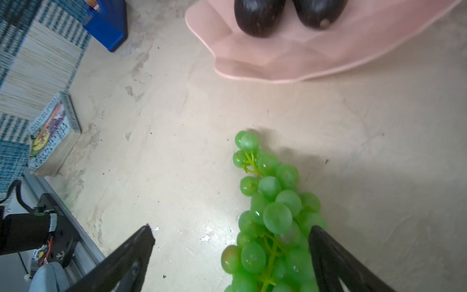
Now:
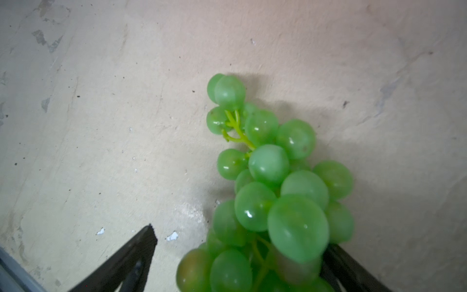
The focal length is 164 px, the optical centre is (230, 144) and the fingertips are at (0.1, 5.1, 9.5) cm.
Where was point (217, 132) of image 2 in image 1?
[240, 166]
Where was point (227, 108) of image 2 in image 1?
[246, 151]
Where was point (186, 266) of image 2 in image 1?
[226, 254]
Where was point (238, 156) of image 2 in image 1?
[253, 181]
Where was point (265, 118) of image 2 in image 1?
[270, 160]
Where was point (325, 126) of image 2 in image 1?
[313, 174]
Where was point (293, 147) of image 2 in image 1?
[284, 180]
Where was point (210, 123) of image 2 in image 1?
[235, 160]
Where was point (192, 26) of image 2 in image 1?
[230, 97]
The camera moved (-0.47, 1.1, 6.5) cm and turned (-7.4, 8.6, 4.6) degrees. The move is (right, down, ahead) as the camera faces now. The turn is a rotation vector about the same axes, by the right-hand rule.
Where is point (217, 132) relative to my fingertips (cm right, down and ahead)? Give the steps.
In image 1: (240, 166)
Lens distortion: small, but non-square pixels can throw off triangulation
Depth by eye ≈ 11.0 cm
Right of the camera = (x − centre x) × depth ÷ focal length = (217 − 230) × 11.0 ÷ 164 = -0.9 cm
Down from the camera = (y − centre y) × depth ÷ focal length = (132 − 144) × 11.0 ÷ 164 = -0.8 cm
Offset = (right, down, depth) − fingertips = (-0.9, -0.8, 11.0) − (0.1, 5.1, 9.5) = (-1.0, -5.9, 1.5) cm
If I closed now, would that point be between the fingertips? no
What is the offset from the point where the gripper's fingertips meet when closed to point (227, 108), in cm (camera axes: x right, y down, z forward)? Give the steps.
In image 1: (246, 151)
Lens distortion: small, but non-square pixels can throw off triangulation
Depth by eye ≈ 10.4 cm
Right of the camera ≈ -0.2 cm
Down from the camera ≈ -2.1 cm
Offset = (right, down, depth) − fingertips = (-0.2, -2.1, 10.4) − (0.1, 5.1, 9.5) = (-0.3, -7.2, 0.9) cm
If I closed now, would that point be between the fingertips? no
